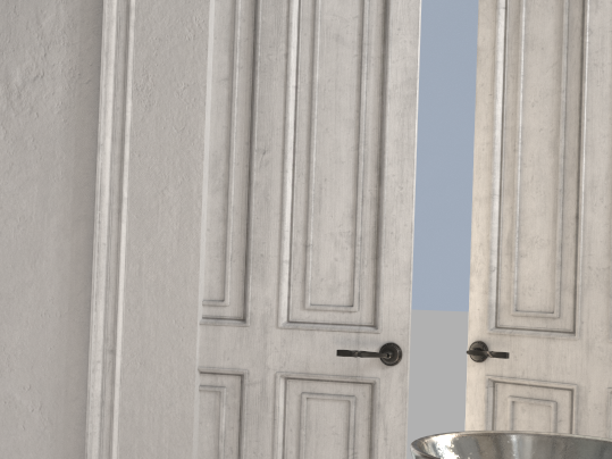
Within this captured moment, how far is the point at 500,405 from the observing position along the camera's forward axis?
3.64m

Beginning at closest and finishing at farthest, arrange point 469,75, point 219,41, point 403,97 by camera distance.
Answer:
point 403,97, point 219,41, point 469,75

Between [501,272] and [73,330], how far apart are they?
5.31ft

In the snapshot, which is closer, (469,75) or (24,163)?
(24,163)

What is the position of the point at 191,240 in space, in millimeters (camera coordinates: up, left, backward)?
(-40, 415, -3696)

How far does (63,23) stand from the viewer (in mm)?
3942

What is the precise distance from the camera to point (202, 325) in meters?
3.68

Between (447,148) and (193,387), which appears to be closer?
(193,387)

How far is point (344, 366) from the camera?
348 centimetres

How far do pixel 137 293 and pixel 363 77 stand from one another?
115cm

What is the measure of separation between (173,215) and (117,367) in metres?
0.60

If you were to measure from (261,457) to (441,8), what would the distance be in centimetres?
4108

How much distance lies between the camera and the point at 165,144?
3755 millimetres

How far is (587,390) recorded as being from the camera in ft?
11.1

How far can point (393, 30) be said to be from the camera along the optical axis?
3.49m

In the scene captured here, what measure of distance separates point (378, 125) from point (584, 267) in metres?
0.86

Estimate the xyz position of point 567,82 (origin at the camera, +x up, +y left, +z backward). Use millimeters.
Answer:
(521, -926, -3533)

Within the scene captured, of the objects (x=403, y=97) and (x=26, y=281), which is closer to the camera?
(x=403, y=97)

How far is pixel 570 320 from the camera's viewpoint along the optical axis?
346 centimetres

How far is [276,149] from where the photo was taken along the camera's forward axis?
11.9ft

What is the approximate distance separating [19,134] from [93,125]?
326 millimetres

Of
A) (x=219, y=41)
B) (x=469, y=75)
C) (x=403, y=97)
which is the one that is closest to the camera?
(x=403, y=97)

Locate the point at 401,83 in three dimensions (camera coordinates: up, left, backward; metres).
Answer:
(0.50, -0.33, -3.47)
